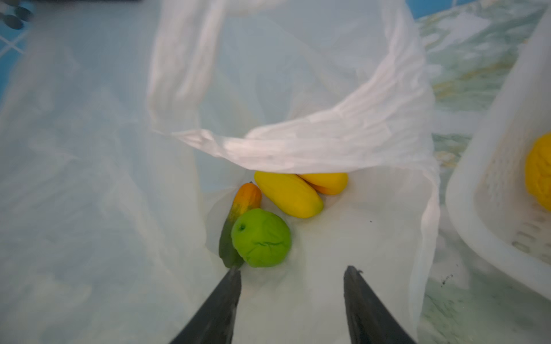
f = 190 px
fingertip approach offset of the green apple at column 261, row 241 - 12 cm
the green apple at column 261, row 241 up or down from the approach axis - Down
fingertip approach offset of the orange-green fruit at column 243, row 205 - 18 cm
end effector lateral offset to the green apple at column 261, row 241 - Left: 4 cm
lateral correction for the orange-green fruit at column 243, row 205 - Left
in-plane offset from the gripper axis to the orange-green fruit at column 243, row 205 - Left: 7 cm, down: 10 cm
